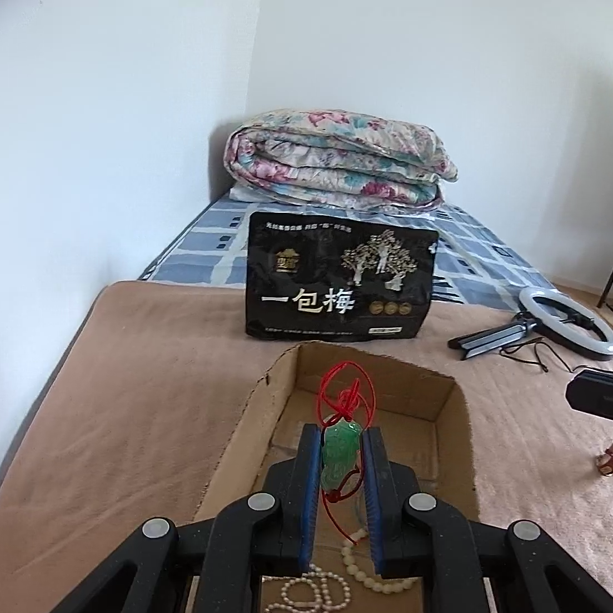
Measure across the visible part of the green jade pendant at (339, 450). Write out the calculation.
Physical size ≈ 2.5 cm
Edge pixels: (332, 490), (345, 420)
Size in the image = sqrt((345 - 332)^2 + (490 - 420)^2) = 71 px
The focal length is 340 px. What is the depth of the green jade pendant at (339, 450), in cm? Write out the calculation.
Distance = focal length * physical size / size in the image = 340 * 2.5 / 71 = 12.0 cm
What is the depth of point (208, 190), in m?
0.91
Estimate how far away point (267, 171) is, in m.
0.90
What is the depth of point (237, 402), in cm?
32.8
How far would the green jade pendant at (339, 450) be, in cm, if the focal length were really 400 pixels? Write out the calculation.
Distance = focal length * physical size / size in the image = 400 * 2.5 / 71 = 14.1 cm
